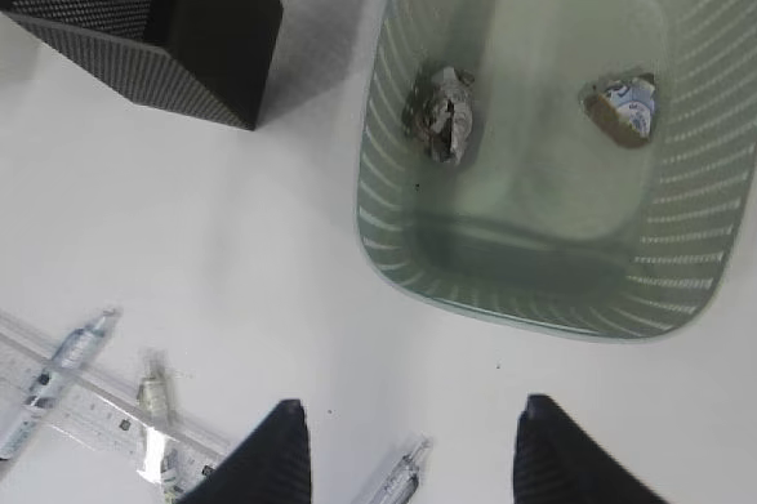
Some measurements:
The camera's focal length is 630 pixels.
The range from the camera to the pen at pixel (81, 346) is 34.2 cm.
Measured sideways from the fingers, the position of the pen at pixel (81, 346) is 17.2 cm to the left.
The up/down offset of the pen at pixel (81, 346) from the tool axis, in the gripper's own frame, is 9.9 cm down.
